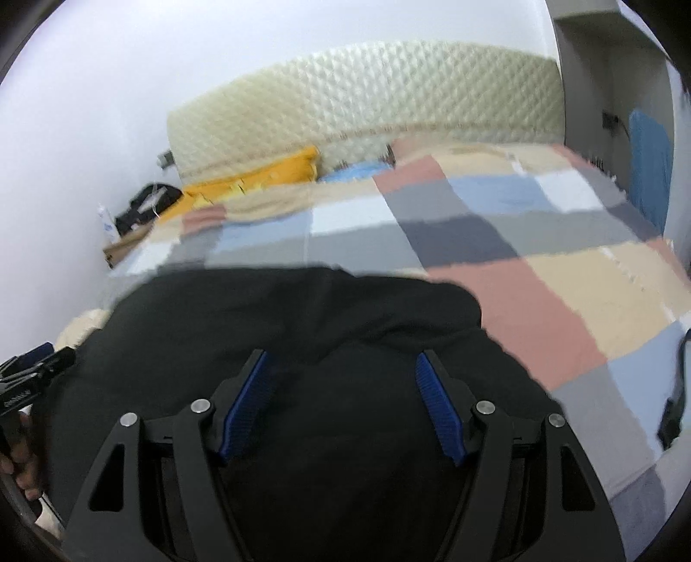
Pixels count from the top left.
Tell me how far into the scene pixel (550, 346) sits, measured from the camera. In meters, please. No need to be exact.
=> Approx. 0.24 metres
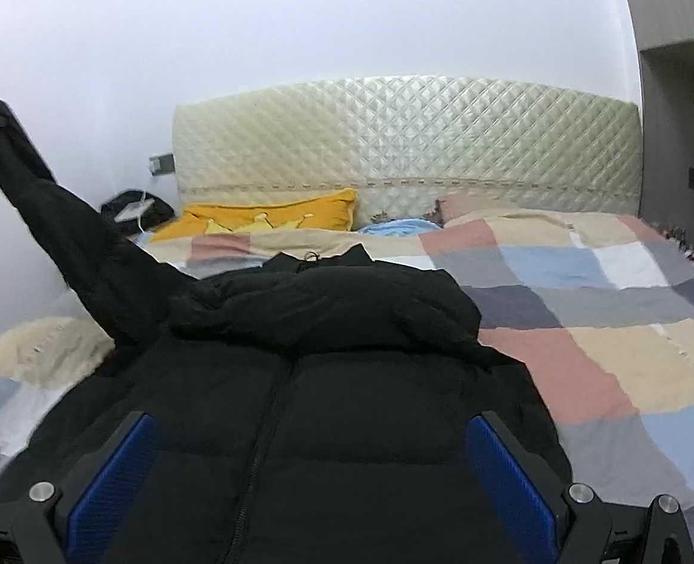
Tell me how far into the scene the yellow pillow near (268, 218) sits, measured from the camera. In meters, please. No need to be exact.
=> Approx. 1.06 metres
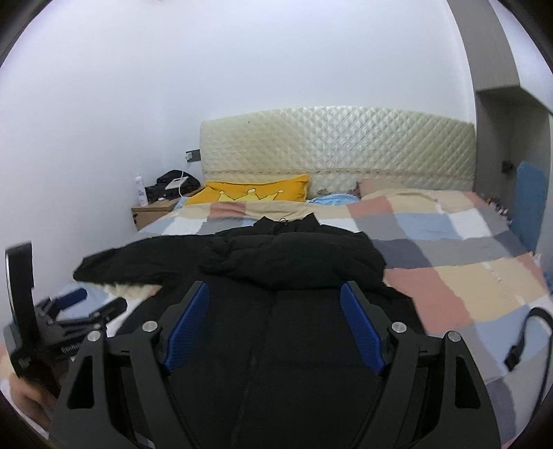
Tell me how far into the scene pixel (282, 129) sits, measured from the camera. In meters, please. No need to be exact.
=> Approx. 1.10 metres
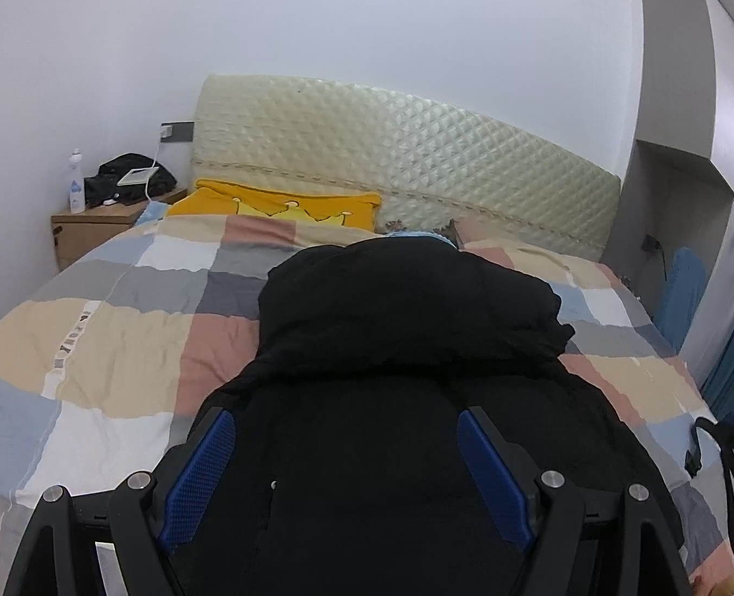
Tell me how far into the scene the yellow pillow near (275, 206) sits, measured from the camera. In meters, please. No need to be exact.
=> Approx. 0.91 metres
